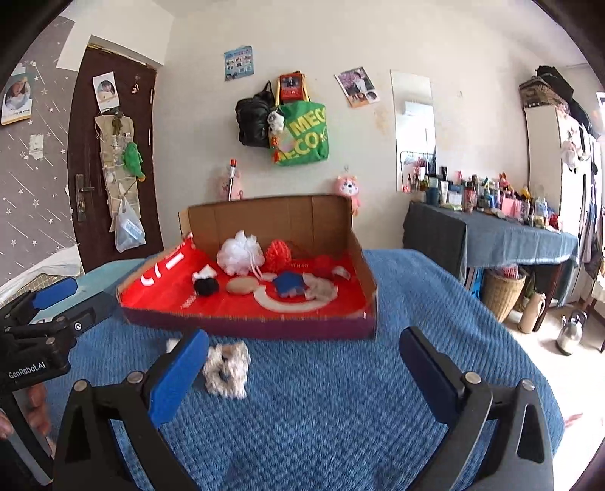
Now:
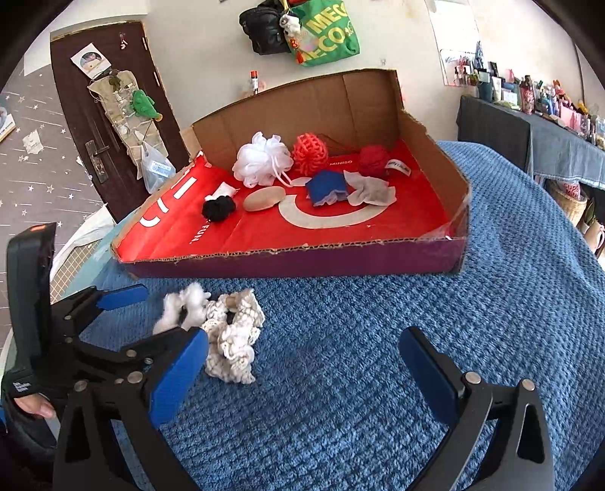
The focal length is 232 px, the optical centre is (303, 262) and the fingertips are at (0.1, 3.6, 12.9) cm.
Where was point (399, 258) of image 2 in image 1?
[336, 328]
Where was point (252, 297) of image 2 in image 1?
[244, 346]
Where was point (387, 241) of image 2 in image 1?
[328, 317]
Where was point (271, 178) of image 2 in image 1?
[246, 270]
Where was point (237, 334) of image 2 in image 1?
[237, 364]
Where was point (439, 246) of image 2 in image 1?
[360, 321]
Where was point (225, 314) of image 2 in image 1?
[221, 356]
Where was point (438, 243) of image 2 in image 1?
[359, 319]
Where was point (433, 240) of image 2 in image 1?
[356, 317]
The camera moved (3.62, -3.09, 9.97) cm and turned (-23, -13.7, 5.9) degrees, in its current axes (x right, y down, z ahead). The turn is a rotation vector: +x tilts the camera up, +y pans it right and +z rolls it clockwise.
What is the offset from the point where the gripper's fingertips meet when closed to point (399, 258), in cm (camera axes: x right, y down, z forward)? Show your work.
In image 1: (336, 328)
Lens distortion: too large to triangulate
Estimated depth ≈ 13.9 cm
Right of the camera ≈ 6.1 cm
Down from the camera ≈ -0.2 cm
From the fingertips = (right, down, depth) - fingertips = (6.1, -0.2, 13.9) - (0.1, 3.6, 12.9) = (6.0, -3.8, 1.0) cm
Would the fingertips close on that exact spot? no
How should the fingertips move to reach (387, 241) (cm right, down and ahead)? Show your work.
In image 1: (328, 317)
Lens distortion: too large to triangulate
Estimated depth ≈ 12.5 cm
Right of the camera ≈ 4.8 cm
Down from the camera ≈ -1.2 cm
From the fingertips = (right, down, depth) - fingertips = (4.8, -1.2, 12.5) - (0.1, 3.6, 12.9) = (4.7, -4.8, -0.4) cm
Would the fingertips close on that exact spot? no
